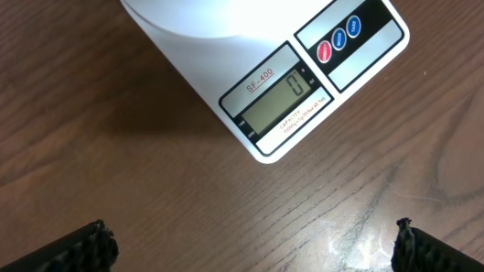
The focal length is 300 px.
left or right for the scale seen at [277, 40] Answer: right
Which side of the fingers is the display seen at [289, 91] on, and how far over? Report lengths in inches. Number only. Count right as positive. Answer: 1.0
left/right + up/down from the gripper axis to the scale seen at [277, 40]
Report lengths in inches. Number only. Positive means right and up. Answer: (0.6, 1.6)
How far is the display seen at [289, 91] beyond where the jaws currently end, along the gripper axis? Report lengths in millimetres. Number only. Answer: 139
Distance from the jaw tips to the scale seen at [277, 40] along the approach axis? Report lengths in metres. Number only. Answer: 0.151
